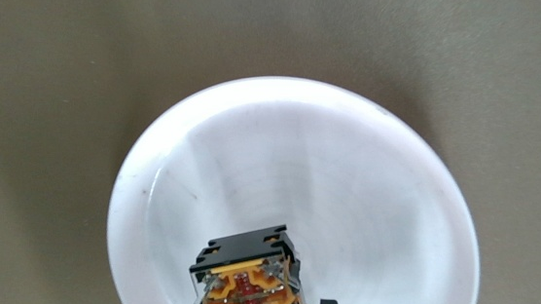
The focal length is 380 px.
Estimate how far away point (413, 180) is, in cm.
17.0
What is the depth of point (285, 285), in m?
0.13
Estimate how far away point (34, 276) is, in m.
0.24
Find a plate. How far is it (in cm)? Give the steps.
Location: (253, 153)
Edges: (110, 201), (474, 230)
Apparent span = √((474 - 110)² + (230 - 201)²) = 365 px
Actual span ≈ 17.8 cm
Distance from the camera = focal length · actual span / apparent span = 380 · 17.8 / 365 = 18.5 cm
